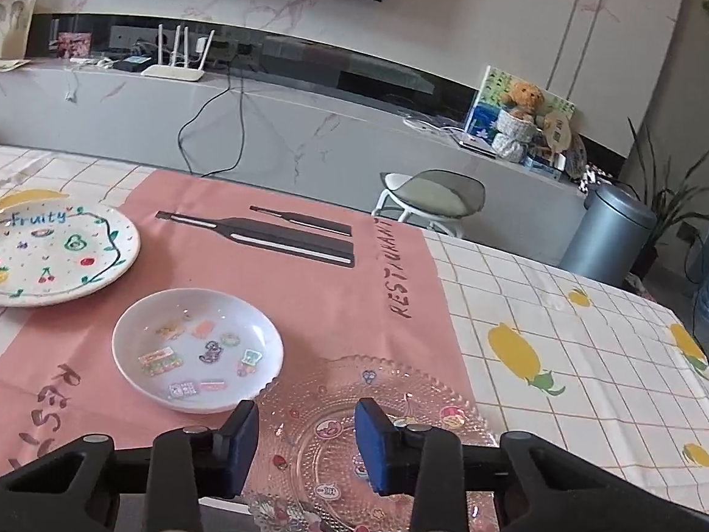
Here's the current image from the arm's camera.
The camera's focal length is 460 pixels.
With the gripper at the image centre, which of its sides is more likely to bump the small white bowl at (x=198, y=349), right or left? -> left
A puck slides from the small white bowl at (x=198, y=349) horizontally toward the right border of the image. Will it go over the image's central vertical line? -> yes
